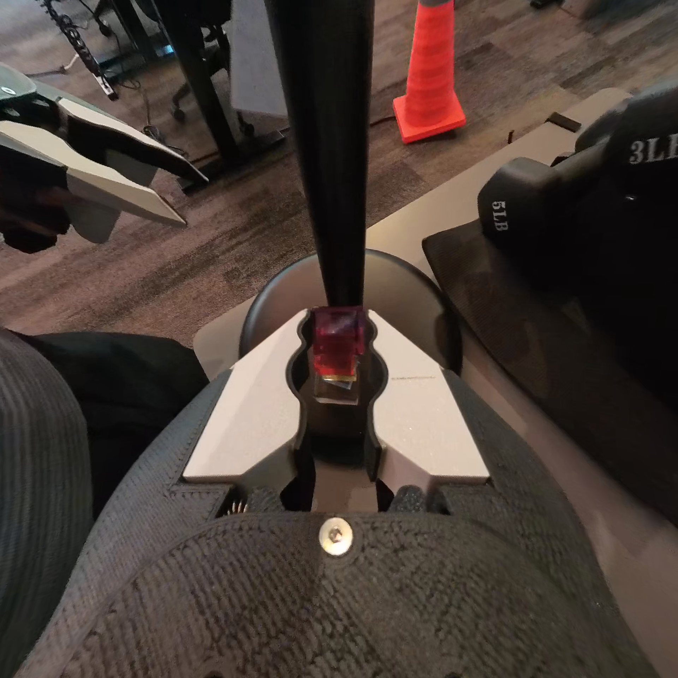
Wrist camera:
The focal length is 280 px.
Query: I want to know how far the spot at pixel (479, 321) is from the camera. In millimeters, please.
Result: 313
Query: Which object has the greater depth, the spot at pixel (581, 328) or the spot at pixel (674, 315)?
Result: spot at pixel (581, 328)
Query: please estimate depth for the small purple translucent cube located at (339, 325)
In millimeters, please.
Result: 148
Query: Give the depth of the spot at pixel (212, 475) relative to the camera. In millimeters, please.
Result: 64
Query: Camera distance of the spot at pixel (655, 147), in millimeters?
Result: 172
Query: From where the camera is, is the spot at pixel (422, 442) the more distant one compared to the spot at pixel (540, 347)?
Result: No
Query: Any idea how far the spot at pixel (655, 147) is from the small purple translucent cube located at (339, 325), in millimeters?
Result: 221
